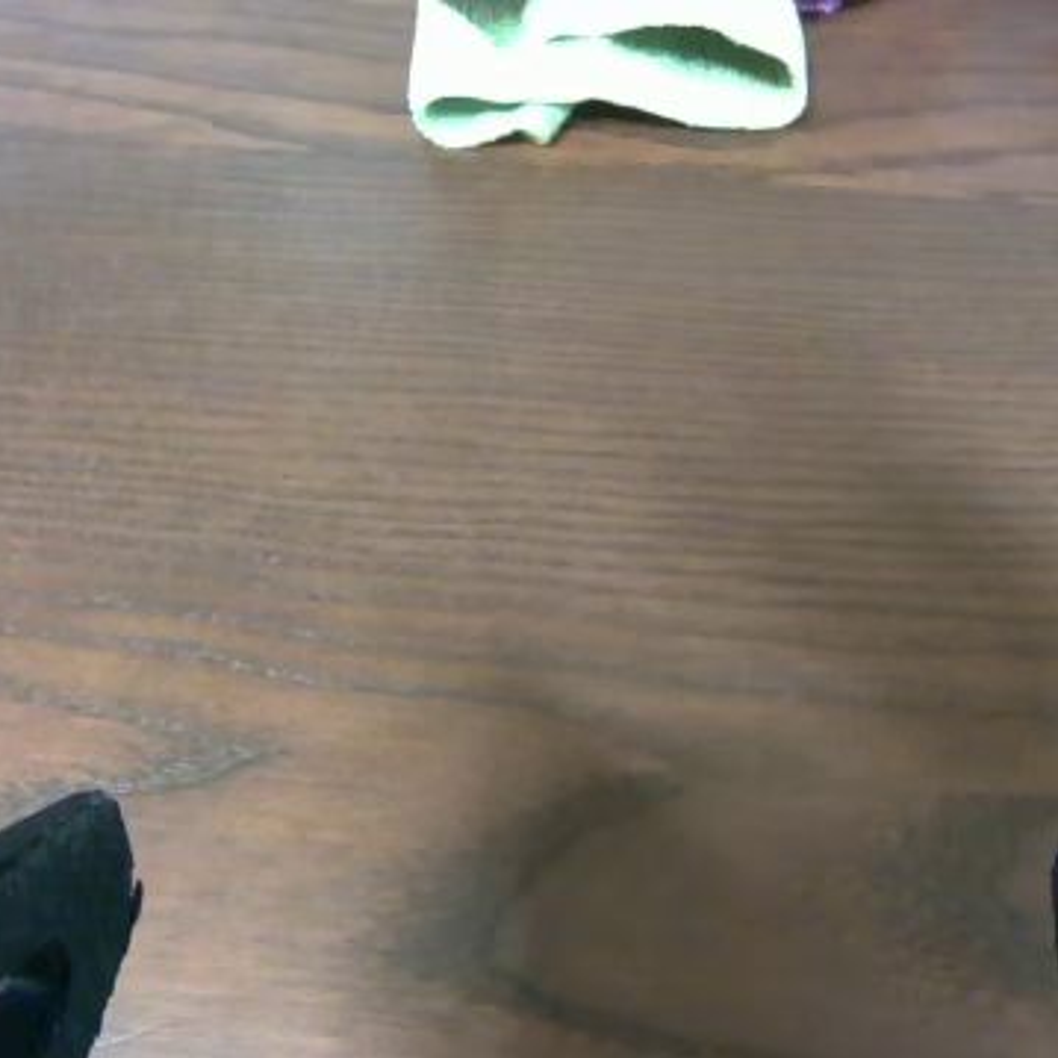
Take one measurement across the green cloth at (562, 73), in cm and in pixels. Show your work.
Physical size ≈ 11.6 cm
Opposite edges: (411, 73), (806, 73)
Size in the image = 806 - 411 = 395 px
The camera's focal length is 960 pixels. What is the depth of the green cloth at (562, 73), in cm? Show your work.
Depth = focal length * physical size / size in the image = 960 * 11.6 / 395 = 28.2 cm
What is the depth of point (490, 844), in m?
0.185
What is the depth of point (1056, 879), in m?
0.096
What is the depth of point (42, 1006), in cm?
8.3
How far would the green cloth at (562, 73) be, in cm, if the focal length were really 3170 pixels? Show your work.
Depth = focal length * physical size / size in the image = 3170 * 11.6 / 395 = 93.1 cm
